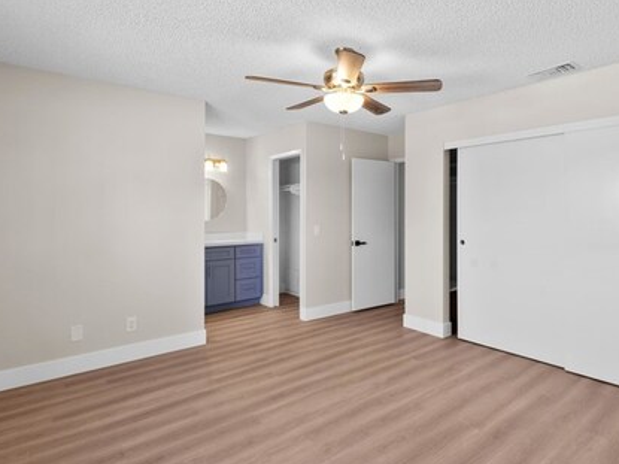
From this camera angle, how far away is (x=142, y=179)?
3.72m

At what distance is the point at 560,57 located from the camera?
2.59 metres

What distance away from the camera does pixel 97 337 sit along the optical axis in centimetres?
357

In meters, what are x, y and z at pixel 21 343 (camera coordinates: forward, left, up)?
(3.26, 2.13, -0.83)

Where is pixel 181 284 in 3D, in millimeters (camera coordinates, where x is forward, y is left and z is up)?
(3959, 1194, -487)

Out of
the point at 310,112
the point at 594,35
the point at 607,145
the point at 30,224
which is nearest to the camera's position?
the point at 594,35

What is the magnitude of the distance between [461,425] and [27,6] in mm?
3417

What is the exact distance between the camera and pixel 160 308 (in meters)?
3.85

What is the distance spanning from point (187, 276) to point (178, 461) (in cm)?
202

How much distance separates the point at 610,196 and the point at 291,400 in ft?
9.04

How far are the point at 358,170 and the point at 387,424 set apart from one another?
3283 mm

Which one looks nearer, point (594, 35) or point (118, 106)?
point (594, 35)

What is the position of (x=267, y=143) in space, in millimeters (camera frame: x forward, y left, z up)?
(5483, 539, 1222)

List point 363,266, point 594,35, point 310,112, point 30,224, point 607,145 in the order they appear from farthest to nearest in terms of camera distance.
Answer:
point 363,266
point 310,112
point 30,224
point 607,145
point 594,35

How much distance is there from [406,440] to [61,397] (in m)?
2.40

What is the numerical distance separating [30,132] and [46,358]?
69.0 inches

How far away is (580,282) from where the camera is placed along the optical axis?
295 centimetres

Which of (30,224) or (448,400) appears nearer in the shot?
(448,400)

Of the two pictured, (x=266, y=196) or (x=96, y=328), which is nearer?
(x=96, y=328)

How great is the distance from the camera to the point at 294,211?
20.9 feet

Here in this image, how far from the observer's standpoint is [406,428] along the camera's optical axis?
236 centimetres

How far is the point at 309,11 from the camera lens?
7.00 ft

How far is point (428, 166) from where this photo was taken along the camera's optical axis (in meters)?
4.10
